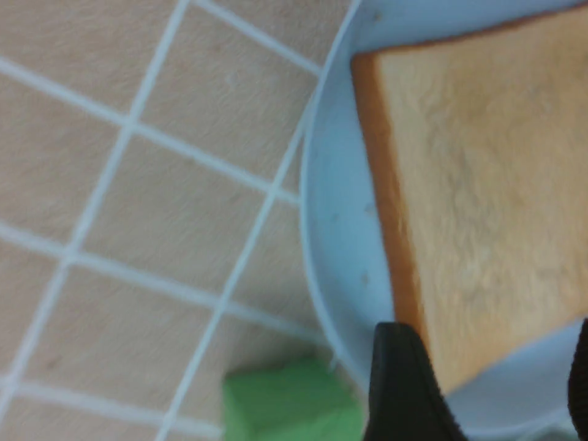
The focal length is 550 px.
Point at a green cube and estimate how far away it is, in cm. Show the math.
Pixel: (290, 403)
Edges: (223, 400), (355, 400)
Size in pixels = 355 - 223 = 132 px
Physical size ≈ 4.1 cm
Distance from the camera = focal length · physical size / size in pixels = 550 · 4.1 / 132 = 17.1 cm
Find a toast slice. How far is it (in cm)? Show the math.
Pixel: (505, 111)
Edges: (499, 28), (554, 329)
Size in pixels = √((554 - 499)² + (329 - 28)²) = 306 px
Physical size ≈ 11.3 cm
Distance from the camera = focal length · physical size / size in pixels = 550 · 11.3 / 306 = 20.3 cm
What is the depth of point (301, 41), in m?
0.17
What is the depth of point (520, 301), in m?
0.20
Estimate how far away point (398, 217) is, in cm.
17.6
